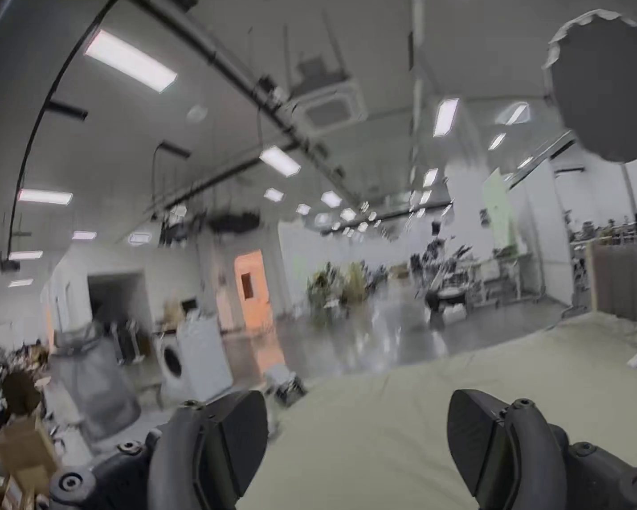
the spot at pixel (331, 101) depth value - 10.1 ft
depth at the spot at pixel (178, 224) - 23.4 ft
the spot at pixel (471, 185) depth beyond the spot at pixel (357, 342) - 6.0 ft
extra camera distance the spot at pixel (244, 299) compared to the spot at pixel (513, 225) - 14.5 ft
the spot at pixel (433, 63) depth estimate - 14.0 ft
